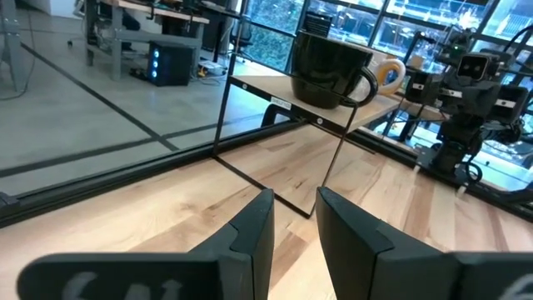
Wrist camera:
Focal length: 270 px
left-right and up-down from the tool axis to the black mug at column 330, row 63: right: 6.6 cm; up: 4.5 cm
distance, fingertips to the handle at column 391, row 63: 43.3 cm
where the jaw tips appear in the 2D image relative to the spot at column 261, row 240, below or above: above
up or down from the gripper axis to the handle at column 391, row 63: up
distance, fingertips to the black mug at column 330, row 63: 27.6 cm
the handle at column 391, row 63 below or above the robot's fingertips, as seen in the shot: above
